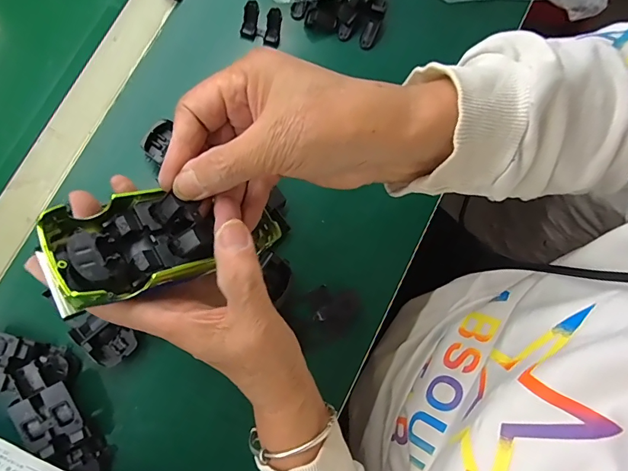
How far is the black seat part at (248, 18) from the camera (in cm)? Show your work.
Opposite edges: (254, 0), (247, 39)
True span ≈ 3.7 cm
Apparent span = √((254 − 247)² + (39 − 0)²) = 40 px
Focal length ≈ 410 px
Depth = focal length × true span ÷ apparent span = 410 × 3.7 ÷ 40 = 37.9 cm
